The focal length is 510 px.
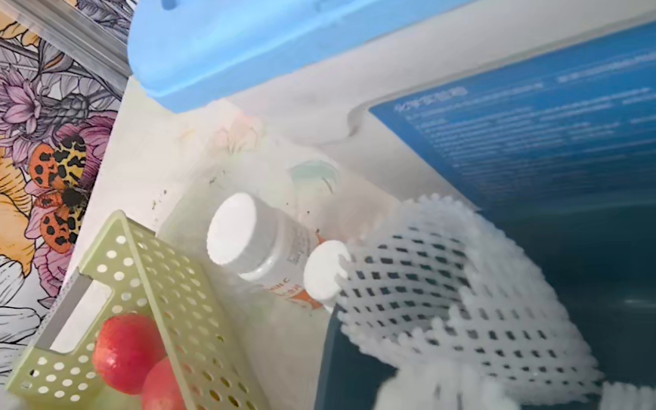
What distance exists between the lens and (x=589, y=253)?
0.697 feet

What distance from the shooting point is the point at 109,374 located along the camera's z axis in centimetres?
36.0

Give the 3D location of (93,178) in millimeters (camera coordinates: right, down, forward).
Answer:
(-334, -33, 684)

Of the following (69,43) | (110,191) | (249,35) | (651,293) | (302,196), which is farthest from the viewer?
(69,43)

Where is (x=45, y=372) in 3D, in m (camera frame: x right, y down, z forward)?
(-0.250, 0.137, 0.404)

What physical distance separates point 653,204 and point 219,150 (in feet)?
1.200

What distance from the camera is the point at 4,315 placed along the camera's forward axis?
0.578 metres

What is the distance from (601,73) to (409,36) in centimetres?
5.6

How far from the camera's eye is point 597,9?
0.459 feet

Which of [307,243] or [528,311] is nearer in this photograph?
[528,311]

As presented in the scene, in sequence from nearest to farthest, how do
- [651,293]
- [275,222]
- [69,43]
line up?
[651,293], [275,222], [69,43]

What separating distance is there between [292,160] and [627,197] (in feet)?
0.834

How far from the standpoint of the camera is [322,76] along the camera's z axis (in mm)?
181

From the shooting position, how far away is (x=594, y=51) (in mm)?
156

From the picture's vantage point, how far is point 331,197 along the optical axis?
35.7 cm

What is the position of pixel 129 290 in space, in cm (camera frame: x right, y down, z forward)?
(-17.2, 6.9, 41.0)

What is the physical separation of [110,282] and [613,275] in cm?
34.5

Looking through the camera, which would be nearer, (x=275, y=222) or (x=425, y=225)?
(x=425, y=225)

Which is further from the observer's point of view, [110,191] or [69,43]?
[69,43]

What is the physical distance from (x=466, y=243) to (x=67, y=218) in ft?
2.045

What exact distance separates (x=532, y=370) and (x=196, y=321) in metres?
0.209

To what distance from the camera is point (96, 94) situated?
27.54 inches

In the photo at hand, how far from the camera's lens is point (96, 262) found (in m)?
0.388
